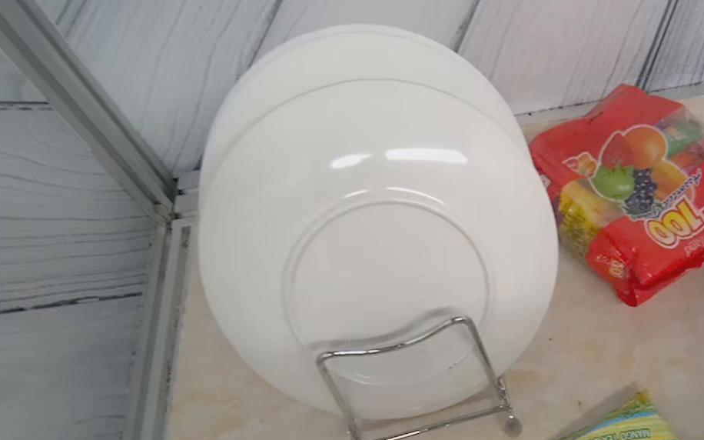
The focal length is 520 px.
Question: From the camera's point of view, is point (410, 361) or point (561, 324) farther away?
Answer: Point (561, 324), it's more distant.

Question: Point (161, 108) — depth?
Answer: It's about 550 mm away.

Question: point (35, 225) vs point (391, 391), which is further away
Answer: Point (35, 225) is more distant.

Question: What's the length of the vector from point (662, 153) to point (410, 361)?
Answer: The distance is about 256 mm.

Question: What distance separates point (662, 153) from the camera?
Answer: That's 375 mm.

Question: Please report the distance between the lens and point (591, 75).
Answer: I'd estimate 498 mm.

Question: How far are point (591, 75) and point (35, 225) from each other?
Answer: Just about 488 mm.

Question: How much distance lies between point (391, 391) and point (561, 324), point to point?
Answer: Straight line: 153 mm.

